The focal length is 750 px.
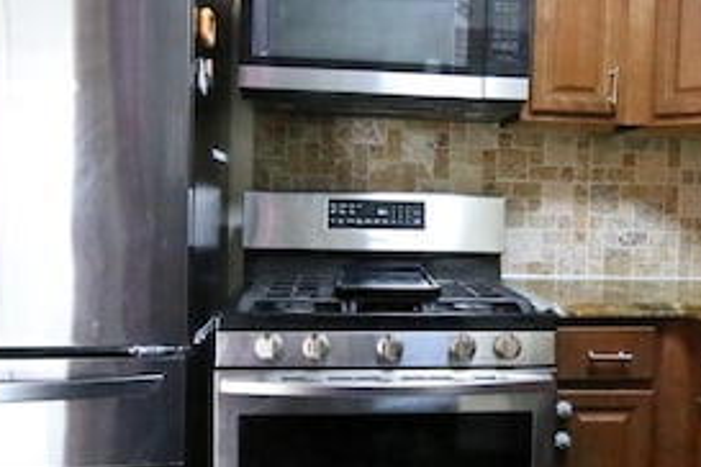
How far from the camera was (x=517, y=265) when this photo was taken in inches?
92.4

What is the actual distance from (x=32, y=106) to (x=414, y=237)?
110 cm

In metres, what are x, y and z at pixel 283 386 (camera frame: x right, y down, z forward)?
(-0.14, 0.34, 1.64)

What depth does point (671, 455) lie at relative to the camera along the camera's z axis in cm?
178

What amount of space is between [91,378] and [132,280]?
0.68 ft

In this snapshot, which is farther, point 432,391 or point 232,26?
point 232,26

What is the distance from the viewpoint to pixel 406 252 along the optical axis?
7.27ft

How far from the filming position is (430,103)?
80.2 inches

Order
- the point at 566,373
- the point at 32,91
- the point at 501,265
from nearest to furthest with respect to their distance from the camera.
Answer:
the point at 32,91, the point at 566,373, the point at 501,265

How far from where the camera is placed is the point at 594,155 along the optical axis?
236cm

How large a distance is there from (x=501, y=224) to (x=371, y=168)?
440 millimetres

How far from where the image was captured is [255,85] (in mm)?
1945

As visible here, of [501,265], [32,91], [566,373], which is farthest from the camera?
[501,265]

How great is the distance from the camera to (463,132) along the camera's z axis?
91.6 inches

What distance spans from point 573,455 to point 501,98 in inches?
37.0

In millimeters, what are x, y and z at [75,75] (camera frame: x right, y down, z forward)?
(-529, -306, 1523)

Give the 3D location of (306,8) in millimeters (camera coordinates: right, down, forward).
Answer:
(-103, -573, 1949)

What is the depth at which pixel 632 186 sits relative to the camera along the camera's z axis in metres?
2.36

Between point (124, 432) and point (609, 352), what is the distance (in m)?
1.13

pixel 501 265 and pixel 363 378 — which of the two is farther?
pixel 501 265

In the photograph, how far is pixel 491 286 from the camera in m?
2.15

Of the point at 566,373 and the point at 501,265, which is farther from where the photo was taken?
the point at 501,265

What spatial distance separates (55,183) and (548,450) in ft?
3.95
